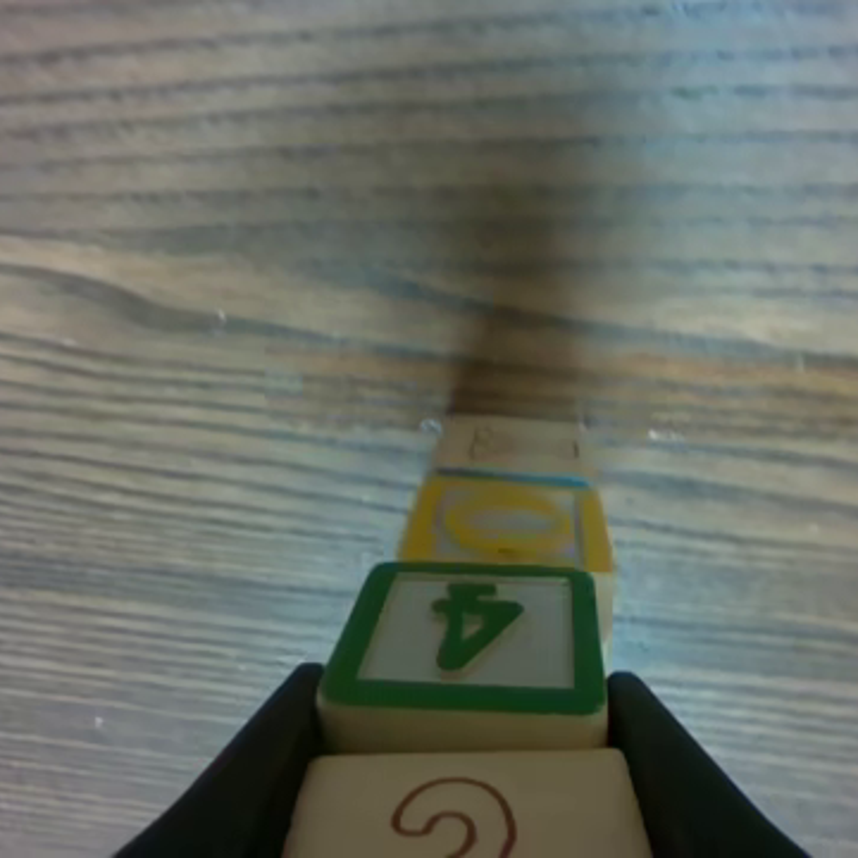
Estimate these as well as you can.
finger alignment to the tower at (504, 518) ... 0.002 metres right / 0.004 metres up
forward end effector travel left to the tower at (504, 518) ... 0.038 metres
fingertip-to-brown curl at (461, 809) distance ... 0.025 metres
